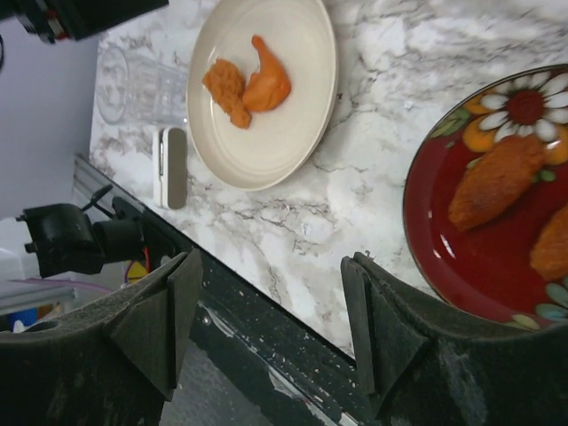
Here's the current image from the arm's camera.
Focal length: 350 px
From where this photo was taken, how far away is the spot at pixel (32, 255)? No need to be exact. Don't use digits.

Forty centimetres.

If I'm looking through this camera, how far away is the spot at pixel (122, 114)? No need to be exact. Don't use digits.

Fifty-two centimetres.

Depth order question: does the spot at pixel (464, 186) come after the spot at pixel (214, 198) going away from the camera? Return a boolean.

False

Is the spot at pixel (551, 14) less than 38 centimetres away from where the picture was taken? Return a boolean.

True

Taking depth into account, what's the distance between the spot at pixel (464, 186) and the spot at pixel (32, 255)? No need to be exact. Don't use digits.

Forty-five centimetres.

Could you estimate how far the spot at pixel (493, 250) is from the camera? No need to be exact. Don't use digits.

Twenty-two centimetres.

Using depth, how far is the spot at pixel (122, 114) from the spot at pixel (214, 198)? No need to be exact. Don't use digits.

Twenty-four centimetres.

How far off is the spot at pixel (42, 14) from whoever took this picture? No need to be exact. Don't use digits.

Twenty-three centimetres.

